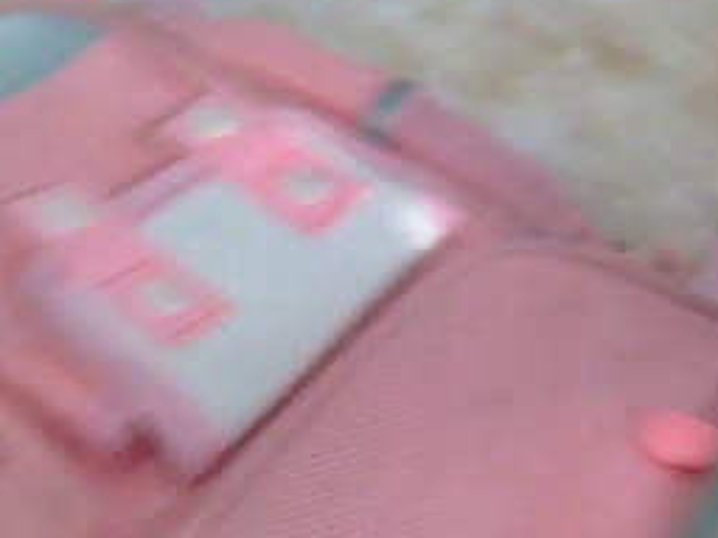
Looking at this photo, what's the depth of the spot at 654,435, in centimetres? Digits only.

27.3

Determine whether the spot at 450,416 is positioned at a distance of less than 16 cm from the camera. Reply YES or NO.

NO.

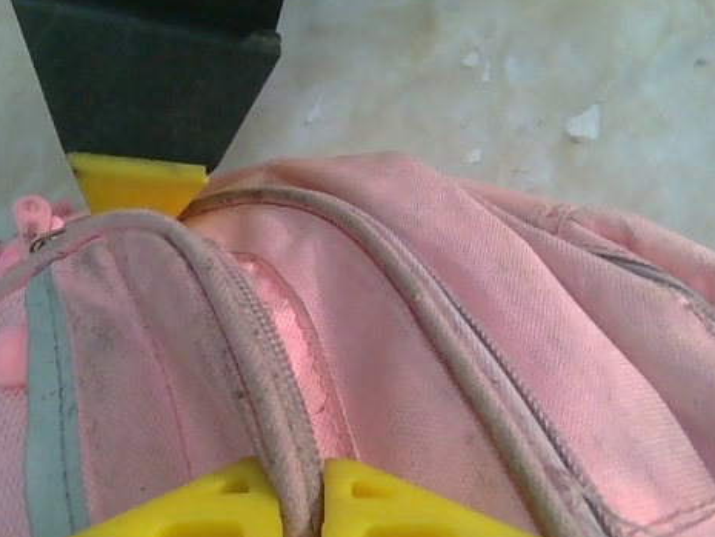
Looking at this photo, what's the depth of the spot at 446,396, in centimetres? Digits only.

11.9

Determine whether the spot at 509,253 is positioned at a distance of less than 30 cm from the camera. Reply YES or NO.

YES.

